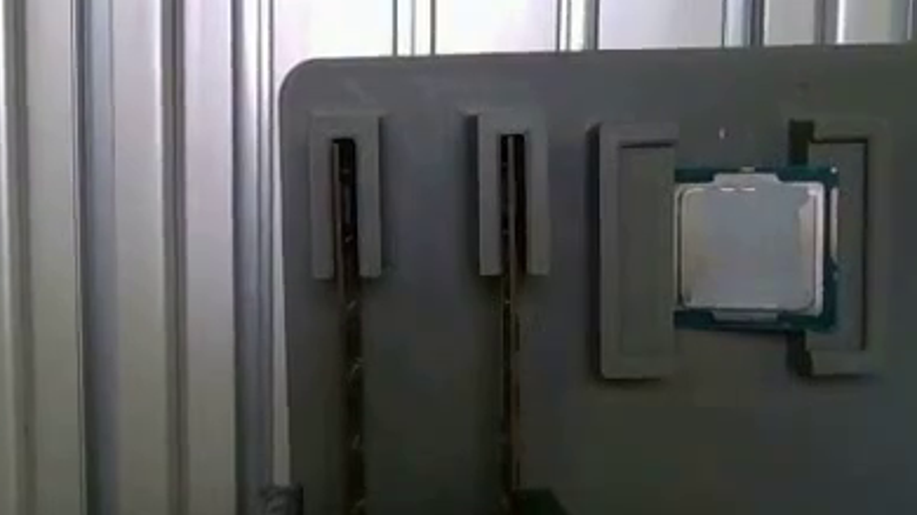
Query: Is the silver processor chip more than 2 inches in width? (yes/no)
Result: No
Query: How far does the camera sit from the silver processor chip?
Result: Approximately 8 inches
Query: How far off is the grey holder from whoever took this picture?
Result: Approximately 9 inches
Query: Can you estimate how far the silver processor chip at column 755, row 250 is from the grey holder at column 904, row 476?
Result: Approximately 3 inches
